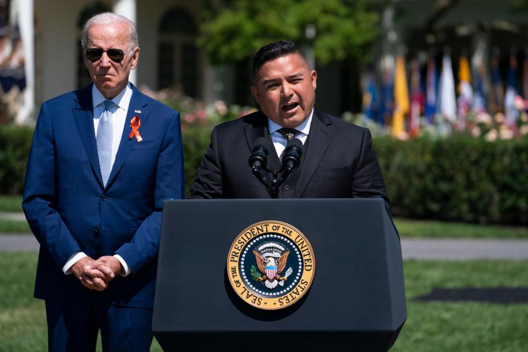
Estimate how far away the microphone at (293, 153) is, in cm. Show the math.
Edge pixels: (296, 137), (286, 173)
Physical size across the view ≈ 14.3 cm
Size in pixels = √((296 - 286)² + (173 - 137)²) = 37 px
Focal length ≈ 1690 px
Distance = focal length · physical size / size in pixels = 1690 · 14.3 / 37 = 653.2 cm
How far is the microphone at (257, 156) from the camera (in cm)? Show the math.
Edge pixels: (263, 136), (256, 170)
Physical size across the view ≈ 13.4 cm
Size in pixels = √((263 - 256)² + (170 - 136)²) = 35 px
Distance = focal length · physical size / size in pixels = 1690 · 13.4 / 35 = 647.0 cm
